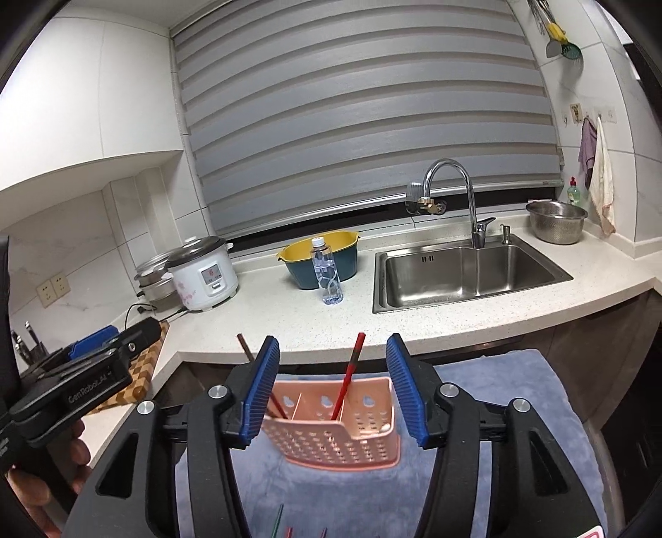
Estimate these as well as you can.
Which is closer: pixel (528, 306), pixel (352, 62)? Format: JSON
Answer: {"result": "pixel (528, 306)"}
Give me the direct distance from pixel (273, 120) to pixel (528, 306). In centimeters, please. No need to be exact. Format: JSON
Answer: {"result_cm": 108}
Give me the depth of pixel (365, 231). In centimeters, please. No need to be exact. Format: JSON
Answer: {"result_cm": 103}
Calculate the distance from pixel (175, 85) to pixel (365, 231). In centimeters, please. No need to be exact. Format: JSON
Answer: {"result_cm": 120}
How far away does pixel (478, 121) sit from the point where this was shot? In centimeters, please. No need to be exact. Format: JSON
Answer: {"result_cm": 75}
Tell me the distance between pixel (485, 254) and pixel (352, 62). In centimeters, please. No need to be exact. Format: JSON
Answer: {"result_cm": 90}
